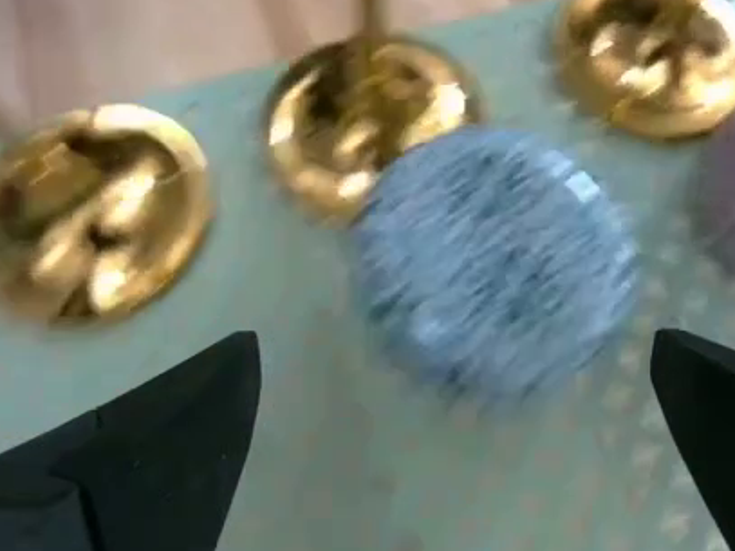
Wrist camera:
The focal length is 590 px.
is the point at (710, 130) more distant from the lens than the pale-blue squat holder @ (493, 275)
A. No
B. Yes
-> B
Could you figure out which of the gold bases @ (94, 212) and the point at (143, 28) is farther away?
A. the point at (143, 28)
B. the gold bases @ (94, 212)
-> A
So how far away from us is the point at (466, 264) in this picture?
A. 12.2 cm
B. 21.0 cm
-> A
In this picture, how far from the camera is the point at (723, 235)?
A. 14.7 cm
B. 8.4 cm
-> A
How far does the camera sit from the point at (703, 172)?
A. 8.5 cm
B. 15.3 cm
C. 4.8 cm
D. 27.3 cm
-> B
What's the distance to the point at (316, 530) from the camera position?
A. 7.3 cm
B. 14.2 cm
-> B
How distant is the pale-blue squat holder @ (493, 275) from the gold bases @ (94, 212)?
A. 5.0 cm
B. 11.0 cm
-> B
